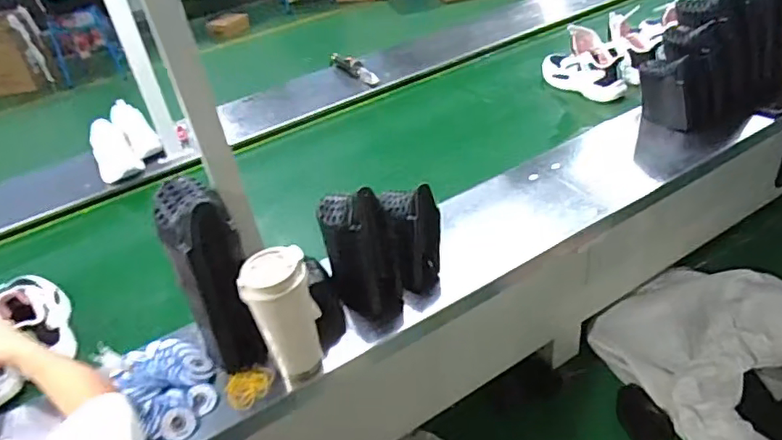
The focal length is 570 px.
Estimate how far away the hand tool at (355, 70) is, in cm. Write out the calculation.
Edge pixels: (332, 53), (379, 83)
Actual size across the line of sight ≈ 16.1 cm
Apparent size = √((379 − 332)² + (83 − 53)²) = 56 px
Distance = focal length × actual size ÷ apparent size = 570 × 16.1 ÷ 56 = 163.9 cm
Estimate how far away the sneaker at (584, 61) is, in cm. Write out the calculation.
Edge pixels: (543, 59), (627, 88)
Actual size across the line of sight ≈ 22.1 cm
Apparent size = √((627 − 543)² + (88 − 59)²) = 89 px
Distance = focal length × actual size ÷ apparent size = 570 × 22.1 ÷ 89 = 141.5 cm
